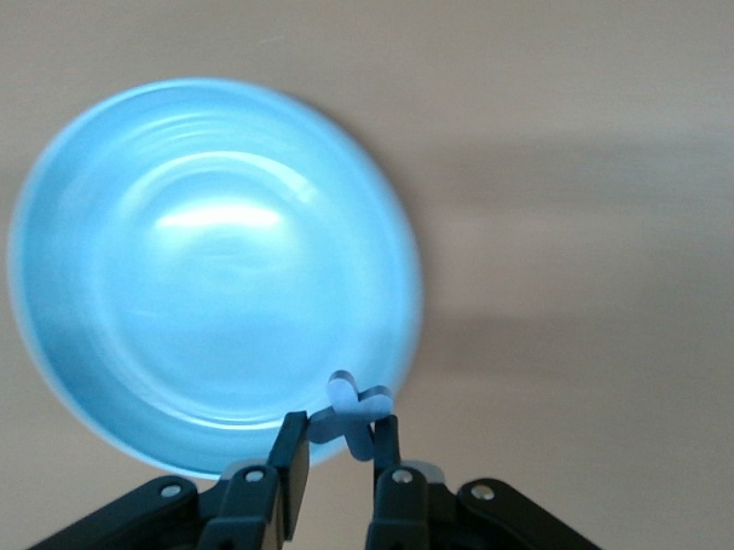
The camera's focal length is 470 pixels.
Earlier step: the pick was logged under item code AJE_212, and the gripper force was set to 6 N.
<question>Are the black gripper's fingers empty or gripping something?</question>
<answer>They are gripping a small blue piece with rounded arms.</answer>
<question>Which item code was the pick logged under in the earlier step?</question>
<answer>The pick was logged under item code AJE_212.</answer>
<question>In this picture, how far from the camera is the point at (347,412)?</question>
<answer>149 mm</answer>
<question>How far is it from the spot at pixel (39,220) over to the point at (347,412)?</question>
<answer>192 mm</answer>
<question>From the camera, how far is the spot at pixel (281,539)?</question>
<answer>119 mm</answer>
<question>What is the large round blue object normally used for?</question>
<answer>Serving or holding food</answer>
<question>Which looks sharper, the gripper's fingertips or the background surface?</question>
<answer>The gripper's fingertips look sharper than the background surface.</answer>
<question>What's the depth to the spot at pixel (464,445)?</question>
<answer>260 mm</answer>
